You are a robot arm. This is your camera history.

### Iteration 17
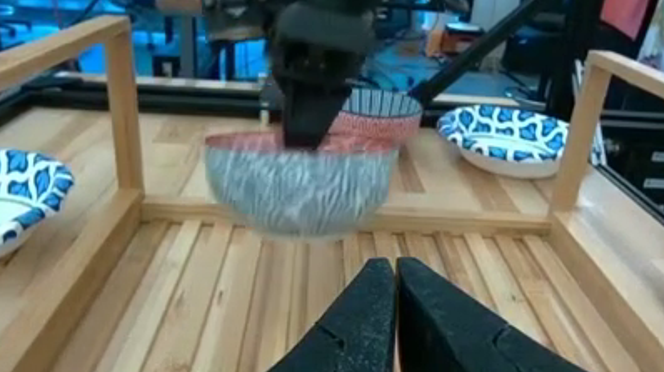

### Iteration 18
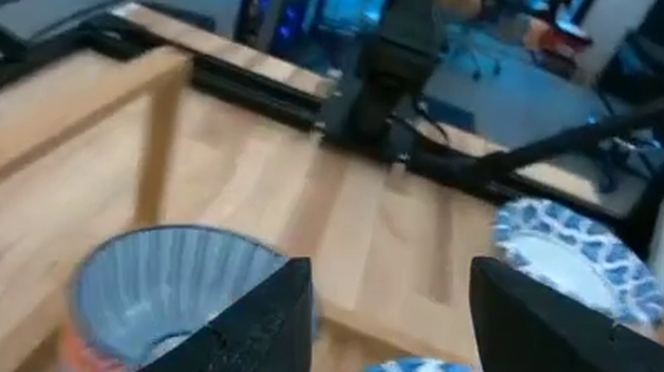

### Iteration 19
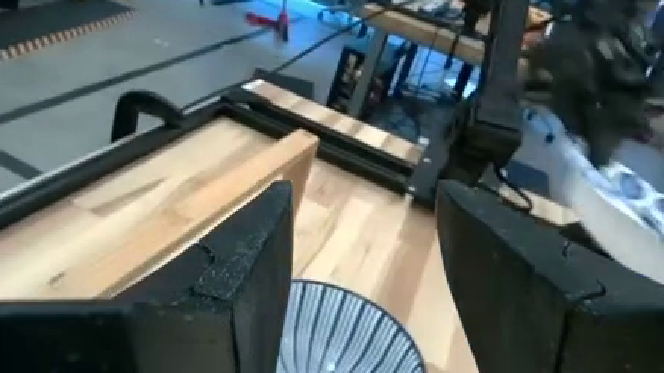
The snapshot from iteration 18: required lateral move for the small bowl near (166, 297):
left
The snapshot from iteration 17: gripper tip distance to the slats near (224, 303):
287 mm
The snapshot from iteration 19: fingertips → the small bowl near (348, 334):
247 mm
